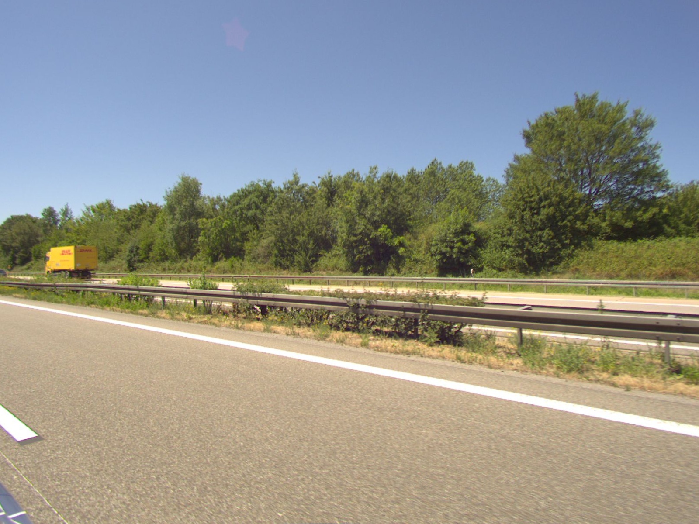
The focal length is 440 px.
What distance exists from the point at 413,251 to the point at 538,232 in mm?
9661

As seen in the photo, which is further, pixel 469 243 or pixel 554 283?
pixel 469 243

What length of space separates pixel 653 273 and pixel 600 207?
8.14 metres

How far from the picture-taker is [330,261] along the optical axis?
136 ft

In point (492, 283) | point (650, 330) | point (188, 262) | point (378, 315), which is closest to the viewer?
point (650, 330)

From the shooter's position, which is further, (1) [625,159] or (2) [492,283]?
(1) [625,159]

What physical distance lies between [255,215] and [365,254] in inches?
699

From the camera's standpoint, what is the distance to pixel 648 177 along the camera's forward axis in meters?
31.1

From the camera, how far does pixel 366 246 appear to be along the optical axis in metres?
38.6

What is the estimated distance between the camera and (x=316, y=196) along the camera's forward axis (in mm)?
49031

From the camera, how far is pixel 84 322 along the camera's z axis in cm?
1156

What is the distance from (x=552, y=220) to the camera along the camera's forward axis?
28.8 meters

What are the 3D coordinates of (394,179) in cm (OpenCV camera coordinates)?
(381, -693, 3770)

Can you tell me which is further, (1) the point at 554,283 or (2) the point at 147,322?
(1) the point at 554,283

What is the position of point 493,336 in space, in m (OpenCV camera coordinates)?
(3.02, 1.53, 9.37)

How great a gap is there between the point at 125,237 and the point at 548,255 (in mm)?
65269

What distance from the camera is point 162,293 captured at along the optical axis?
558 inches

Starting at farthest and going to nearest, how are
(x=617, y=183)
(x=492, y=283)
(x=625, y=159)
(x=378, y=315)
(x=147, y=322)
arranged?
(x=617, y=183), (x=625, y=159), (x=492, y=283), (x=147, y=322), (x=378, y=315)

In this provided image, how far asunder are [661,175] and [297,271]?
96.8 ft

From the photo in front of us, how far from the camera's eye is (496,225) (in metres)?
31.3

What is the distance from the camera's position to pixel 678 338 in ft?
19.6

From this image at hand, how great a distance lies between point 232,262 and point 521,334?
45.1 meters

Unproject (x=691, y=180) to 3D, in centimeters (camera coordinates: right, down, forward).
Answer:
(2192, -506, 2920)
